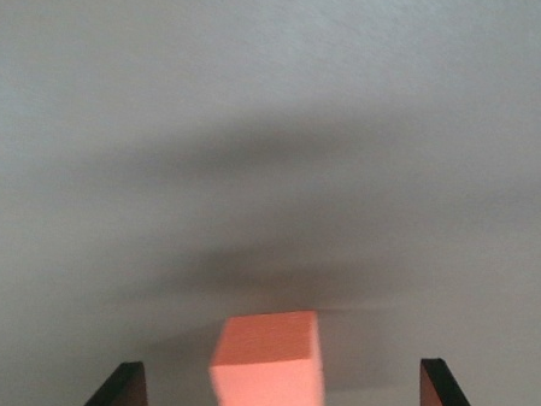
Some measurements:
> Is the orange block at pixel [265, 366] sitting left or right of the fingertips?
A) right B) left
B)
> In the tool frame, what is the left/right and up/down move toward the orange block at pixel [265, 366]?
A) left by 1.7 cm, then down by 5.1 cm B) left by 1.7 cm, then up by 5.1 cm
A)
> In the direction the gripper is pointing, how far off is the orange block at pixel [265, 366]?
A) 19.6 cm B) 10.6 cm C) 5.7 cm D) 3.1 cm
B)
